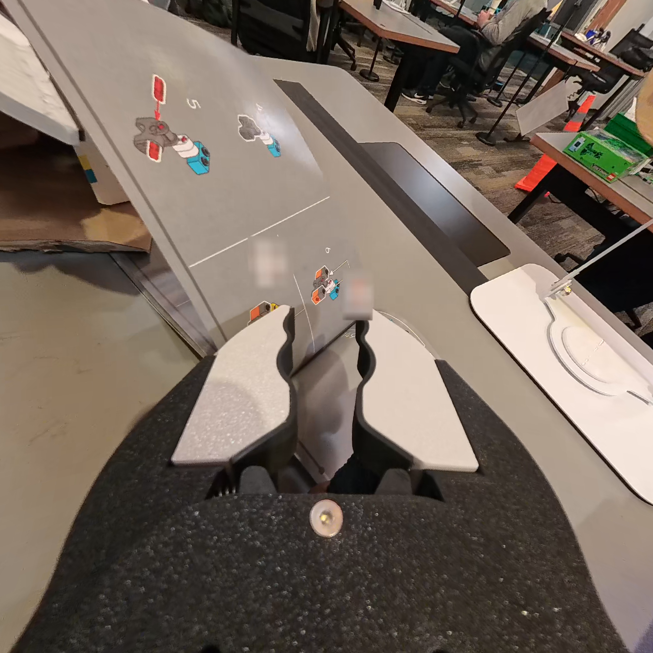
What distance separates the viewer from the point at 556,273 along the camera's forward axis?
1.177 feet

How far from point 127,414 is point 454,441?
0.172m

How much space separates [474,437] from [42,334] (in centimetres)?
23.4

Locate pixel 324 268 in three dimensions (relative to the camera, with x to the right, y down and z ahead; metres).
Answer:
(-0.001, -0.037, 0.178)

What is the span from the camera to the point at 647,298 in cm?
143.5

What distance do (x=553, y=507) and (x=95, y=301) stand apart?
24.7 cm

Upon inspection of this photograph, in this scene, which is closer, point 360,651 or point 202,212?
point 360,651

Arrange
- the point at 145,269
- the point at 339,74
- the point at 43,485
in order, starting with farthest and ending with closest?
the point at 339,74 > the point at 145,269 > the point at 43,485

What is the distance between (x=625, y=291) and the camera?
4.803 feet

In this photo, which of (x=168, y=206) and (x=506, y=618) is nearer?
(x=506, y=618)

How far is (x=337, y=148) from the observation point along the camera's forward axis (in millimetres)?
383

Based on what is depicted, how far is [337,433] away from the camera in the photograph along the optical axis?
0.594 feet

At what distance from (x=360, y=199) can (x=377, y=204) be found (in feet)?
0.071

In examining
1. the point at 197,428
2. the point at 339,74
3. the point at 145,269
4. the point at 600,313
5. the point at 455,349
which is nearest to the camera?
the point at 197,428

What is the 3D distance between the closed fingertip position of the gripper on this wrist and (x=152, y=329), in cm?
12.5

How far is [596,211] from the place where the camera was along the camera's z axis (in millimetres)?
1171

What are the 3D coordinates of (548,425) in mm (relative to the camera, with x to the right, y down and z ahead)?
(185, 83, 228)

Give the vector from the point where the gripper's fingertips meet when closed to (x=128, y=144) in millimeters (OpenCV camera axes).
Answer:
(-68, -54, -51)

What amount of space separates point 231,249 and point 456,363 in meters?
0.204

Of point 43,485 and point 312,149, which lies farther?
point 312,149

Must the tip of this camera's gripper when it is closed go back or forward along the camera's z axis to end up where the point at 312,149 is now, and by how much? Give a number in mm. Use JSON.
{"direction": "forward", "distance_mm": 220}

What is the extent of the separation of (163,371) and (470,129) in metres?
4.215

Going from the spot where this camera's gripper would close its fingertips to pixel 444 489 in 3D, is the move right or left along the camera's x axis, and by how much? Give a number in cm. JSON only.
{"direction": "right", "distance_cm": 2.6}

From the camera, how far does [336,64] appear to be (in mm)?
3132

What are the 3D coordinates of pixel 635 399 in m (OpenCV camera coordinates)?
(0.300, 0.071, 0.266)

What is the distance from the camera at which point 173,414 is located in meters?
0.073

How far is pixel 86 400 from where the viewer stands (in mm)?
155
